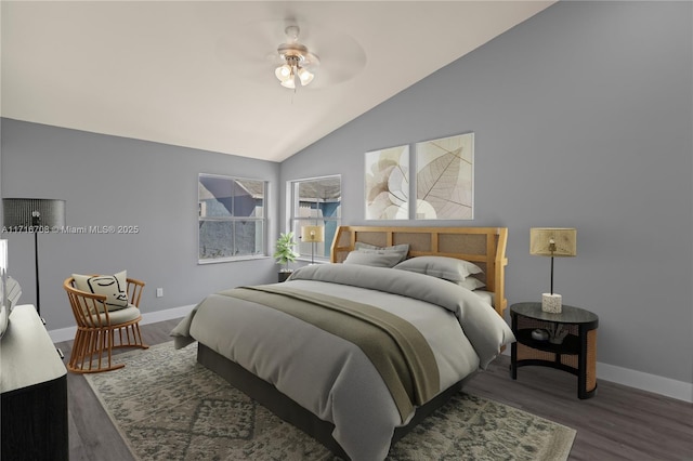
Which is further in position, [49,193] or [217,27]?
[49,193]

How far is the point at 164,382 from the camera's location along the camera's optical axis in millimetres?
2729

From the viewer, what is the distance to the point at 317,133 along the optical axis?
4965 mm

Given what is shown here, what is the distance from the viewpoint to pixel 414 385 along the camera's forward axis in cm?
185

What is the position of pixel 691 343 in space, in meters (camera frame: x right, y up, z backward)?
(2.46, -0.81, -2.52)

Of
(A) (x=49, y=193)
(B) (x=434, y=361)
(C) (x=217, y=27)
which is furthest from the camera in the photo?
(A) (x=49, y=193)

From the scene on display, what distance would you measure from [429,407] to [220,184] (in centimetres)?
428

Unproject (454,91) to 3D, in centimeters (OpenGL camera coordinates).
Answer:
(114, 147, -373)

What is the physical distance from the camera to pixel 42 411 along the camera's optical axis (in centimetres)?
92

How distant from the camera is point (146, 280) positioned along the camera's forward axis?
4.37 m

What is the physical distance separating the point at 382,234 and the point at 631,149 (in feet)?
8.14

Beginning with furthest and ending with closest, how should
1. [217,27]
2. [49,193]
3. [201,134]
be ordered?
1. [201,134]
2. [49,193]
3. [217,27]

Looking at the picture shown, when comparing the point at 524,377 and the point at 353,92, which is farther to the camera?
the point at 353,92

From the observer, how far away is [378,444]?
163 centimetres

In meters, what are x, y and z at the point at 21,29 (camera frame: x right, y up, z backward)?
(-2.29, 1.41, -2.48)

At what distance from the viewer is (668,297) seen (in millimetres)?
2600

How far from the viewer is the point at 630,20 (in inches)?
107

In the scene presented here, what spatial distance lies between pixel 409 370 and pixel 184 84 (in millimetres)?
3272

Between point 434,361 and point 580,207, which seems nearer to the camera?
point 434,361

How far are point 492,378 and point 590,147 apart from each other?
206 cm

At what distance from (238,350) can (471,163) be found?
109 inches

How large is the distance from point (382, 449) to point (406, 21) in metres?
3.10

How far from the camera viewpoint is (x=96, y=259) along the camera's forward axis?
396 cm
